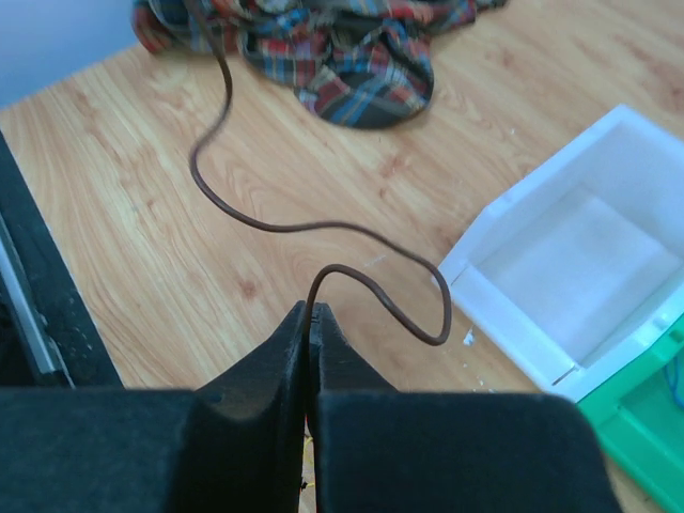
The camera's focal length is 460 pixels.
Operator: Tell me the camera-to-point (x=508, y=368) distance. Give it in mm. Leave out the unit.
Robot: 329
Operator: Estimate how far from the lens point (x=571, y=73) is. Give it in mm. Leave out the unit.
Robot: 459
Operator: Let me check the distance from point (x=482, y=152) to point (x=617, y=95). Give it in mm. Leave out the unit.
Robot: 151
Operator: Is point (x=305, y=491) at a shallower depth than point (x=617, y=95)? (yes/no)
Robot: Yes
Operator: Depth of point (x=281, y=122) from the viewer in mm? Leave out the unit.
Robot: 448
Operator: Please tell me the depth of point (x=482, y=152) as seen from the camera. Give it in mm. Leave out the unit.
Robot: 419
